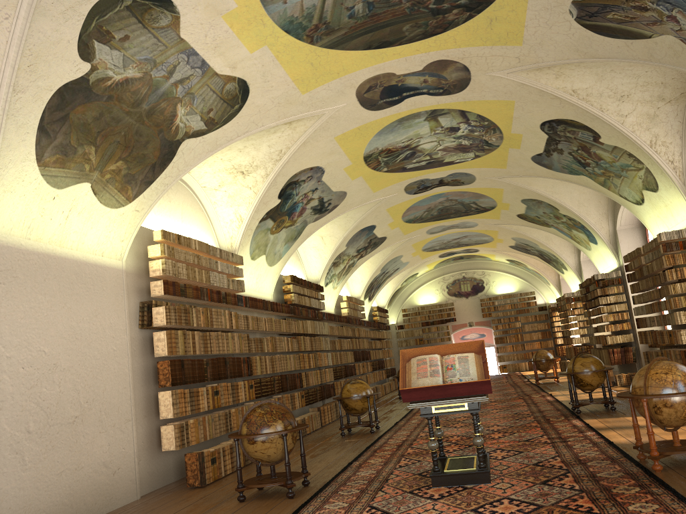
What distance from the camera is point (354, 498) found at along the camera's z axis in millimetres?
8164

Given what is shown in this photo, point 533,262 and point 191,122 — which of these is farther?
point 533,262

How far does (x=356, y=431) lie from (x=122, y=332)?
7843 mm

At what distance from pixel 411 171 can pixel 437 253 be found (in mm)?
16538

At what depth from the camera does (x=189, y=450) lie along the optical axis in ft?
40.3

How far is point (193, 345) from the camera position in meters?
11.8

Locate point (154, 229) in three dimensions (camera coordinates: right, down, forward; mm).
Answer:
(-3898, -820, 12276)

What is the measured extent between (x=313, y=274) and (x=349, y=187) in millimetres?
5767

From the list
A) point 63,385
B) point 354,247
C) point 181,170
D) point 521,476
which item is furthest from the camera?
point 354,247

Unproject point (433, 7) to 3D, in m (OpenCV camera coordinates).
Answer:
(1.49, -4.32, 9.79)

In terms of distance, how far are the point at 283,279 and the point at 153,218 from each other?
709 centimetres

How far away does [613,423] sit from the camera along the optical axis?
39.7 ft

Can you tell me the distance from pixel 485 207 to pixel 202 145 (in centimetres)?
1529

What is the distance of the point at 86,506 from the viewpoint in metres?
8.93

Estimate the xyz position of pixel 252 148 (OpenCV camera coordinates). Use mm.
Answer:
(-2038, -2731, 13434)

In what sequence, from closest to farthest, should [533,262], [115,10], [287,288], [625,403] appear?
[115,10]
[625,403]
[287,288]
[533,262]

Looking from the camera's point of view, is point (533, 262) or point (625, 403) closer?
point (625, 403)

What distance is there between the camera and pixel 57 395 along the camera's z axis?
28.5 feet

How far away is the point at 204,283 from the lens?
12741mm

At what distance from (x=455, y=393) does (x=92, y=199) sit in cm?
648

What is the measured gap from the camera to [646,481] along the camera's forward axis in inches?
285

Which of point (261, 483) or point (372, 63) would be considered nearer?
point (261, 483)

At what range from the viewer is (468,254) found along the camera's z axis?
36648 millimetres
